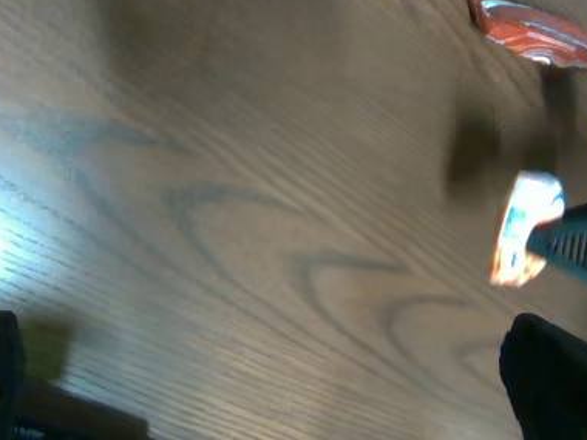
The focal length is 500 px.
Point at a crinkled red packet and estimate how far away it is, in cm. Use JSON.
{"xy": [530, 31], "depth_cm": 42.8}
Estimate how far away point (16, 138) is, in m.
0.310
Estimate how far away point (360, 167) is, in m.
0.404
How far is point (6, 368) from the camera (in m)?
0.090
